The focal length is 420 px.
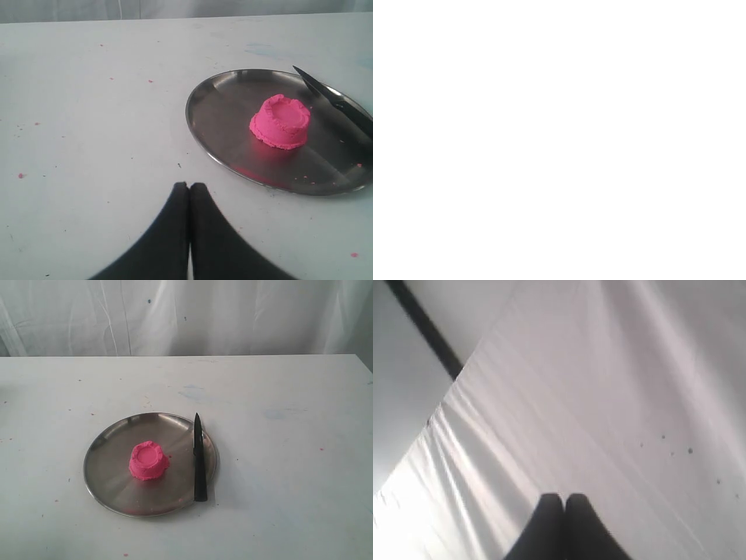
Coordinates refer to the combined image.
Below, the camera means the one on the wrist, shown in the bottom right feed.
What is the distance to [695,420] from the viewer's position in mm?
763

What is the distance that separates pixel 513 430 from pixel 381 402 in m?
0.58

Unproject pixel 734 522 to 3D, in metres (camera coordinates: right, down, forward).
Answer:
(0.320, 0.187, 0.775)

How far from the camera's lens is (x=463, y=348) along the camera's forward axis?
106.0cm

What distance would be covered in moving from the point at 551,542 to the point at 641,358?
717 millimetres

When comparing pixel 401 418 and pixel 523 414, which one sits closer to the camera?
pixel 523 414

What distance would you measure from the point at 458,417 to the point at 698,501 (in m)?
0.65

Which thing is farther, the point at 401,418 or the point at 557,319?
the point at 401,418

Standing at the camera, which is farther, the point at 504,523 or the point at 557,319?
the point at 504,523

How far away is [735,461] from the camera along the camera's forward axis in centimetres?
74.4

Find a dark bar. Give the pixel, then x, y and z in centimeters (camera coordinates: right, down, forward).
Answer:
(404, 302), at (-43.5, -33.1, 117.0)

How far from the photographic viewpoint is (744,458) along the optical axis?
28.97 inches

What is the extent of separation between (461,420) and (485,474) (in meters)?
0.16

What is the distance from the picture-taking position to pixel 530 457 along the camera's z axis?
39.22 inches

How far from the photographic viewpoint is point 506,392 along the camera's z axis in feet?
3.29

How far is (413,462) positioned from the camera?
1286 mm

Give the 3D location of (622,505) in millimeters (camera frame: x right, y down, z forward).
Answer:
(134, 181, 890)

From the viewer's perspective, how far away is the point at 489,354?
3.341ft
